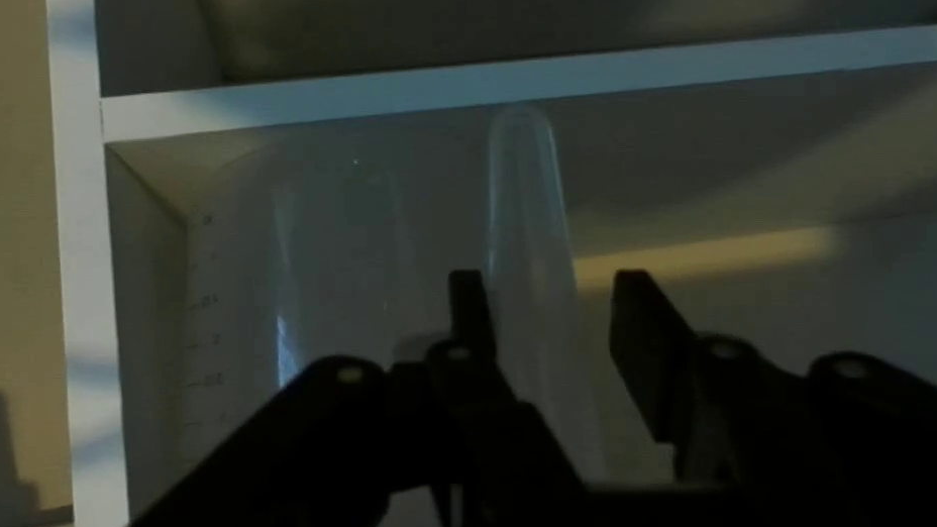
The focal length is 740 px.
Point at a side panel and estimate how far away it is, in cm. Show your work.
Location: (86, 256)
Opposite edges: (57, 209), (107, 206)
Span in pixels = sqrt((107 - 57)^2 + (209 - 206)^2) = 50 px
True span ≈ 1.3 cm
Distance = focal length * true span / span in pixels = 740 * 1.3 / 50 = 19.2 cm
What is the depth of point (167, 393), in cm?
22.6
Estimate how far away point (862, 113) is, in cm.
29.5
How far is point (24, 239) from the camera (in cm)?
58.3
